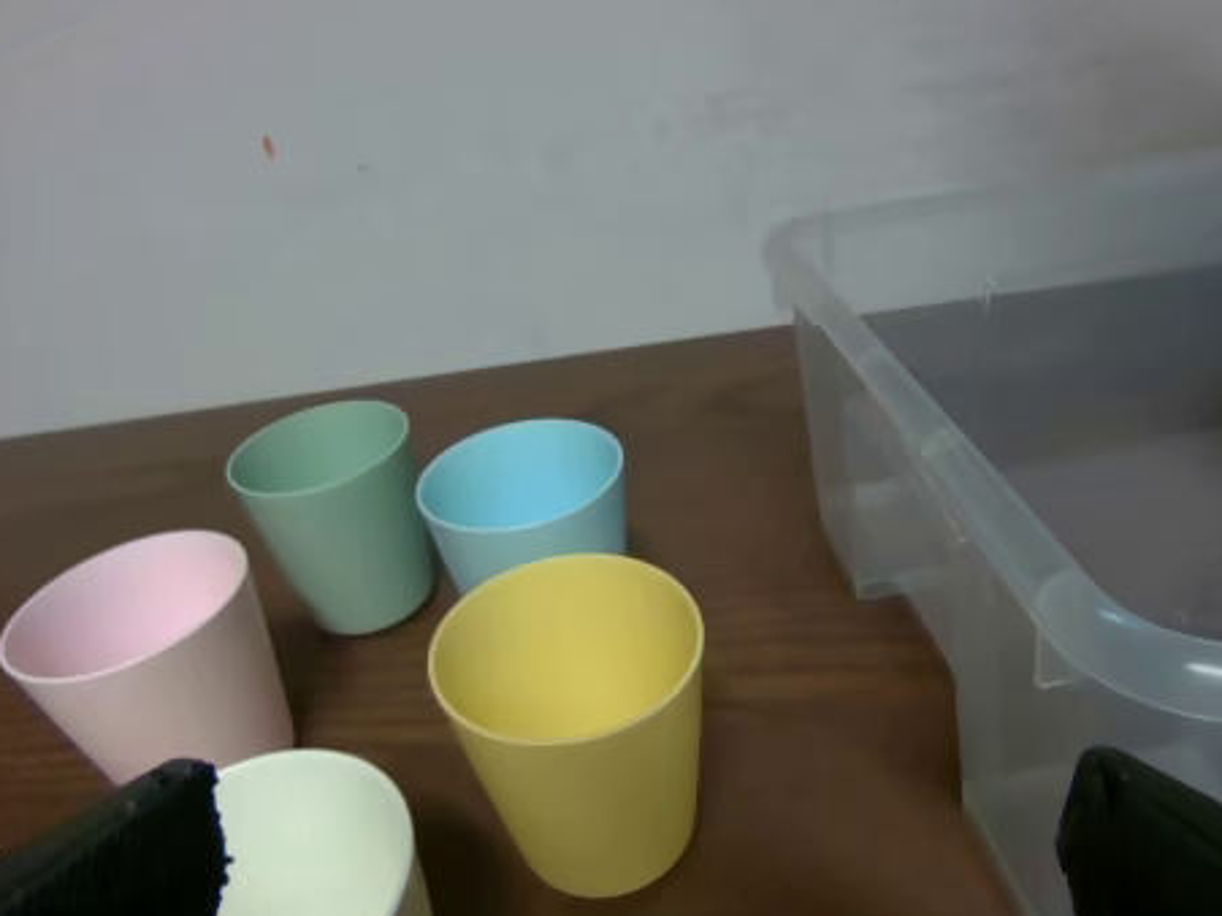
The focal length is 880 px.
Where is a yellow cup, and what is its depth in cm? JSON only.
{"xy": [567, 649], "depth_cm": 28.5}
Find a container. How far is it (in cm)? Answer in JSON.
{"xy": [976, 296], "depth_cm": 37.2}
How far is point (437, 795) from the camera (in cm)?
30.9
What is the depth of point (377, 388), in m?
0.608
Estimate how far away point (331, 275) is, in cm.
57.0
